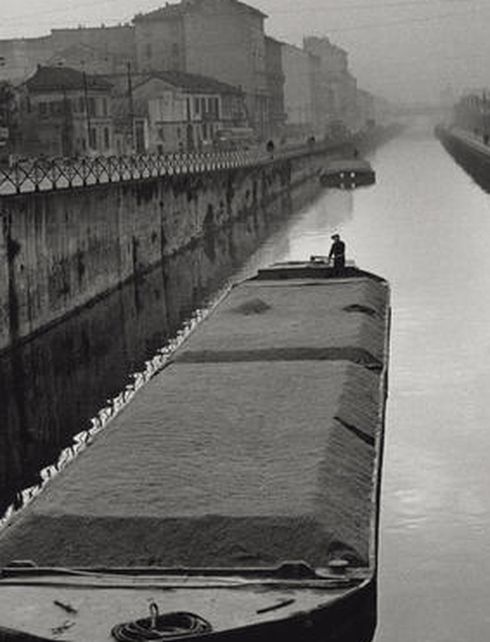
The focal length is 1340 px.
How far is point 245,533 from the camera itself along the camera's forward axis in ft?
52.1

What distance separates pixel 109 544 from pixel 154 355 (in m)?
23.1

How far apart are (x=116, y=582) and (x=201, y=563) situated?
1095 mm

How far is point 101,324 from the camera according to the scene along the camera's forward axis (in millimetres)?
44392

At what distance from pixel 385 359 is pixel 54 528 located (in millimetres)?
14466

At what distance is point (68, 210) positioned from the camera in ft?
151

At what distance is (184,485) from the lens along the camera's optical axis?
703 inches

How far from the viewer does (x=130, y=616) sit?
13.9m

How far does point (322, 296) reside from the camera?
36.9m

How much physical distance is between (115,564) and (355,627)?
2939 millimetres

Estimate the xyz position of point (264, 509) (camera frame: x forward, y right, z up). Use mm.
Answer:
(16590, 235, -2339)

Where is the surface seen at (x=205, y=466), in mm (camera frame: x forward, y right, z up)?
(18761, -560, -2042)

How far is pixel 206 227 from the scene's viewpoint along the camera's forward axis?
76957 millimetres

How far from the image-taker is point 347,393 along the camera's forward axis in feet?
77.6

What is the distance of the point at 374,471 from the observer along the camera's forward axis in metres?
19.9

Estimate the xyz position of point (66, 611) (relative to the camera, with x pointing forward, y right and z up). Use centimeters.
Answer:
(1411, -189, -309)

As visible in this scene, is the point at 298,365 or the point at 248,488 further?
the point at 298,365

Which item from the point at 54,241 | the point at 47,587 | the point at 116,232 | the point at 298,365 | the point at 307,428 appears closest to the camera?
the point at 47,587

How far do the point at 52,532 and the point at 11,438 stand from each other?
12.5 m

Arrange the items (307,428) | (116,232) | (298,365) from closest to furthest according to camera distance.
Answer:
(307,428) < (298,365) < (116,232)

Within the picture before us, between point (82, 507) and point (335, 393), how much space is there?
7480 mm

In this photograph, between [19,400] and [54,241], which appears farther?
[54,241]

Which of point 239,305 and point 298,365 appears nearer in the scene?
point 298,365
